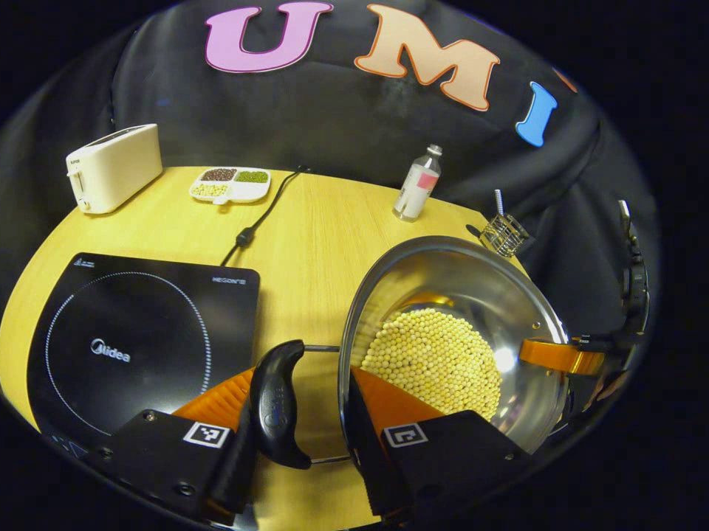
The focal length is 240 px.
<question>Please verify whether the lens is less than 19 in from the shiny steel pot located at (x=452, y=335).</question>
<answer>yep</answer>
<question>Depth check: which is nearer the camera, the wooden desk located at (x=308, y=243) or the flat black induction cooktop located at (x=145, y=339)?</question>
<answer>the flat black induction cooktop</answer>
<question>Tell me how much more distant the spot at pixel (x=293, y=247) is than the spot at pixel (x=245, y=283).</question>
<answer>4.7 in</answer>
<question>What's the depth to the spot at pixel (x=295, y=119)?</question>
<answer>16.9 in</answer>
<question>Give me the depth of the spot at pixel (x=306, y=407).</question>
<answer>6.6 in</answer>
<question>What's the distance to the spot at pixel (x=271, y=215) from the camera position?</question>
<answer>13.8 in</answer>
